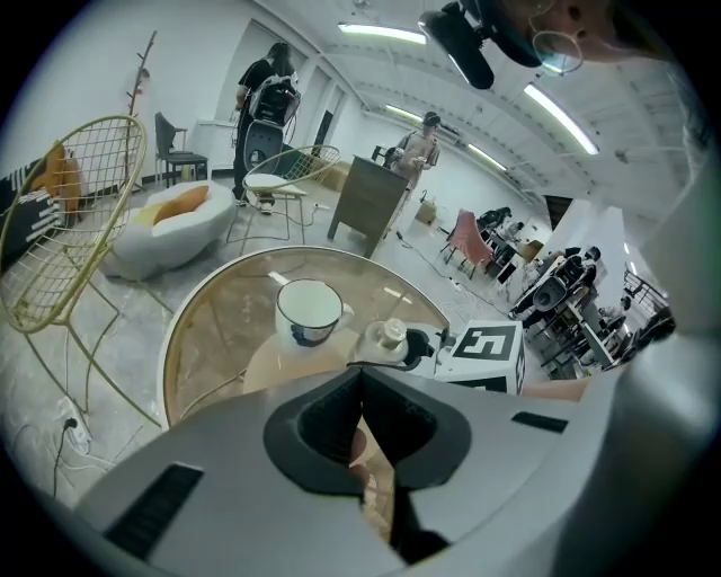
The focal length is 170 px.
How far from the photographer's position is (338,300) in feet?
0.701

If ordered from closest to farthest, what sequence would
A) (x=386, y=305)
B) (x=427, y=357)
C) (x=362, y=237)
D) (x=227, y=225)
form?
(x=427, y=357), (x=386, y=305), (x=227, y=225), (x=362, y=237)

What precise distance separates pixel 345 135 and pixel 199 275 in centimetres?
533.8

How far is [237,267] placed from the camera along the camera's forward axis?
310 millimetres

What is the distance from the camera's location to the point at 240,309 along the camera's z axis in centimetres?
33.2

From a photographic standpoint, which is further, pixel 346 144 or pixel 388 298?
pixel 346 144

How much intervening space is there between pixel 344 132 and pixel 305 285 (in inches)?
223.40

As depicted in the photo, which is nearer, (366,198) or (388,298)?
(388,298)

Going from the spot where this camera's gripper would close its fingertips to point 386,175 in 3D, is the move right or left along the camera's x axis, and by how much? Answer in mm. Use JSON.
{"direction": "right", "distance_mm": 208}

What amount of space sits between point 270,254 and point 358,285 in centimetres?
27.2

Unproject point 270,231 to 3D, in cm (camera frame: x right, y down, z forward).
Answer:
(-70.9, -46.6, 127.4)

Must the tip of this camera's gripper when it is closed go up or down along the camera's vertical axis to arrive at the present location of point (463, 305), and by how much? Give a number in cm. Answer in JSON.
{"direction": "down", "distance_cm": 13.4}

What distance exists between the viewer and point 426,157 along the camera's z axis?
160.4 cm

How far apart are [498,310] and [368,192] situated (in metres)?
2.432

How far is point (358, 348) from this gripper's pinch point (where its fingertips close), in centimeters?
11.3

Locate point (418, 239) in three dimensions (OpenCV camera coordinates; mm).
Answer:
(1094, -892, 2943)

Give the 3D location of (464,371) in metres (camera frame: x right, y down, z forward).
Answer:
(0.087, 0.067, 0.118)

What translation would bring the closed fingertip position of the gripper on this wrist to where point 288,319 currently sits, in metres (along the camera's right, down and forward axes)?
(-0.080, -0.021, 0.061)

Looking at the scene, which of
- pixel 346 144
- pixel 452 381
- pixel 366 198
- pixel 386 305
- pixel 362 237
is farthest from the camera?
pixel 346 144

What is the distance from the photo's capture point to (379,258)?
166.4 centimetres

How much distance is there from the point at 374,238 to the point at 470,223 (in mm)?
1691

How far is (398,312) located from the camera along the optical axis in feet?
1.719

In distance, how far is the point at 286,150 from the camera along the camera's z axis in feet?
7.534

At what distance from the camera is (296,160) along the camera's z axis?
8.808ft

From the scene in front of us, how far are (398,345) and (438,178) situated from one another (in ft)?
19.073

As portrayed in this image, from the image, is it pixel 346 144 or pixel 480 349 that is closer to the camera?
pixel 480 349

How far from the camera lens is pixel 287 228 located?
1.400 meters
